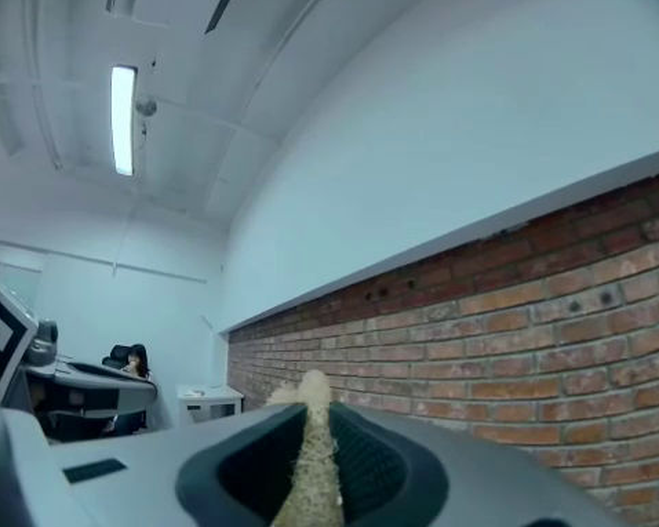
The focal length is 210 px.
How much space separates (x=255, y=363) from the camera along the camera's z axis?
152.3 centimetres

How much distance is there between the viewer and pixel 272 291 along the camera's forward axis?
1.219m

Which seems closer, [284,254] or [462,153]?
[462,153]

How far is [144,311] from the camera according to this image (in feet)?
6.316

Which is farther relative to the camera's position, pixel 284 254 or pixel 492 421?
pixel 284 254

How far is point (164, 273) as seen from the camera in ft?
7.371

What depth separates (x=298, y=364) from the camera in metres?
1.065

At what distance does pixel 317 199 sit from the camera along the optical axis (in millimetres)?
1058

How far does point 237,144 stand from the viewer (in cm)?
189.2

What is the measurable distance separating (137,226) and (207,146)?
1492mm

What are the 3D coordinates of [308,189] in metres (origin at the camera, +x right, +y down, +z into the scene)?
(-0.119, -0.423, 1.180)

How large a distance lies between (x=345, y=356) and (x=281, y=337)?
23.74 inches

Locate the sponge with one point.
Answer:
(310,473)

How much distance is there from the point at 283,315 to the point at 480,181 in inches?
49.25

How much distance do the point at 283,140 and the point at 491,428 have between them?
2423 mm

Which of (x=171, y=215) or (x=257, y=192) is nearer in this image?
(x=257, y=192)

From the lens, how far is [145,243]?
2219 mm

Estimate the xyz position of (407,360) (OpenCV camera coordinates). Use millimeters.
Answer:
(260, 311, 613)
